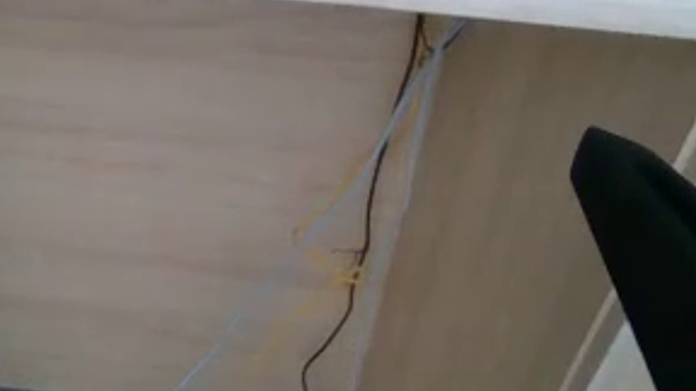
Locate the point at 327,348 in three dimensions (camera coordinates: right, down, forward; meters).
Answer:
(-0.033, 0.202, 1.051)

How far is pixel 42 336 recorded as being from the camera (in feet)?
3.470

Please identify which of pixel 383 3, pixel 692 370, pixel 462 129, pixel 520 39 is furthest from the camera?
pixel 462 129

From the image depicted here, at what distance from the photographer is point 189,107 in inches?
33.06

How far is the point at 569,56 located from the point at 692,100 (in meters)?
0.136

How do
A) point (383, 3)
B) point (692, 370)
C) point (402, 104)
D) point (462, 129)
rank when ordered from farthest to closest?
point (402, 104), point (462, 129), point (383, 3), point (692, 370)

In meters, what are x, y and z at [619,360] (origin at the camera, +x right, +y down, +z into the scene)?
(0.144, 0.090, 0.457)

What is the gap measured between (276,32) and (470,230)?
0.282 m

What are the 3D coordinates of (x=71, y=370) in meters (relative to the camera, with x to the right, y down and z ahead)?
(-0.405, 0.257, 1.102)

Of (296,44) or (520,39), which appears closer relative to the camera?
(520,39)

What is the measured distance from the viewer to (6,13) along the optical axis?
76.0cm

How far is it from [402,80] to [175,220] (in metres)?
0.320

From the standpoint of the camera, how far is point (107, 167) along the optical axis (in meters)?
0.884

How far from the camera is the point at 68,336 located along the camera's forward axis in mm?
1058

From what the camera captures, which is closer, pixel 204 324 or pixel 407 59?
pixel 407 59

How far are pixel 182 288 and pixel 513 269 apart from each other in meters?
0.544

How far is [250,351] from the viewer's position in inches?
41.87

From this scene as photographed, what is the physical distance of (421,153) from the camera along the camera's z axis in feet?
2.734

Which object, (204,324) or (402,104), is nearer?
(402,104)

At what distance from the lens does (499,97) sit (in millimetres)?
627

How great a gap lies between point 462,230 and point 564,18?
393 millimetres

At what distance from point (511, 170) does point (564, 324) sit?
13.8cm

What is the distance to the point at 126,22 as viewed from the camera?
774mm
